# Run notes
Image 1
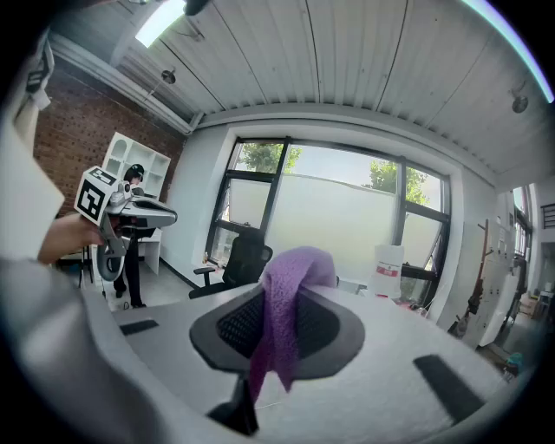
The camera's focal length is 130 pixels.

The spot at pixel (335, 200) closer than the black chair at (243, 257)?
no

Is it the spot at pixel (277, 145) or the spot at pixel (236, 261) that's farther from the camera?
the spot at pixel (277, 145)

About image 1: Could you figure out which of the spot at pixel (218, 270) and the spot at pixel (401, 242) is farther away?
the spot at pixel (218, 270)

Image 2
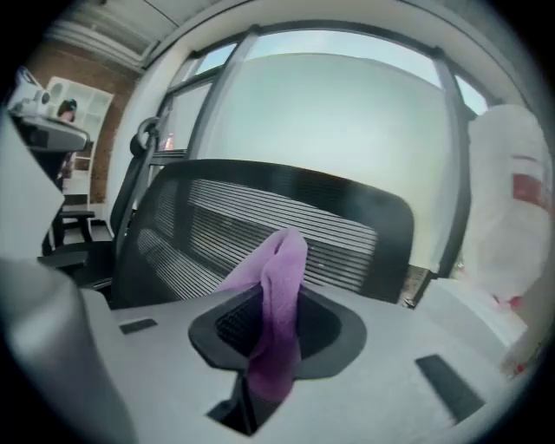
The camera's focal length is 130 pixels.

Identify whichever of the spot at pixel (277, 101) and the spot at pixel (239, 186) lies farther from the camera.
the spot at pixel (277, 101)

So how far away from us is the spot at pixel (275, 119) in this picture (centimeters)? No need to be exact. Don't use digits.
sixty-eight centimetres

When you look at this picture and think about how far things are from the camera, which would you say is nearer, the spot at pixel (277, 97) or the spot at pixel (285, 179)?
the spot at pixel (285, 179)

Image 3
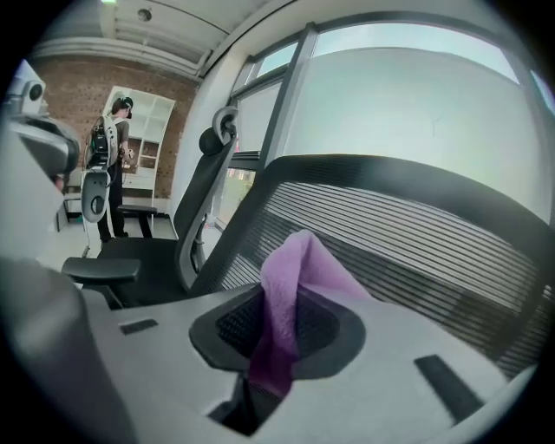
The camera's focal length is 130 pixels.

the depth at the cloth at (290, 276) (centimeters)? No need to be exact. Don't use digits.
nine centimetres

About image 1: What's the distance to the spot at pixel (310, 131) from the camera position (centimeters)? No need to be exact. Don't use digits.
one hundred sixty centimetres

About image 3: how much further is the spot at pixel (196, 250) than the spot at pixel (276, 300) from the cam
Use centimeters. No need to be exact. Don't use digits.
forty-three centimetres

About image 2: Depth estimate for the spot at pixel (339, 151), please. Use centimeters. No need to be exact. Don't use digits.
sixty-one centimetres

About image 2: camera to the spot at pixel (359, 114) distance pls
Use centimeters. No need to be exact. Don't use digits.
fifty-five centimetres

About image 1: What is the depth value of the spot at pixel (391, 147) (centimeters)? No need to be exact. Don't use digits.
one hundred thirty-three centimetres

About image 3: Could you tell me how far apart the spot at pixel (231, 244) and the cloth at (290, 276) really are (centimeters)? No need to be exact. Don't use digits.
twelve centimetres

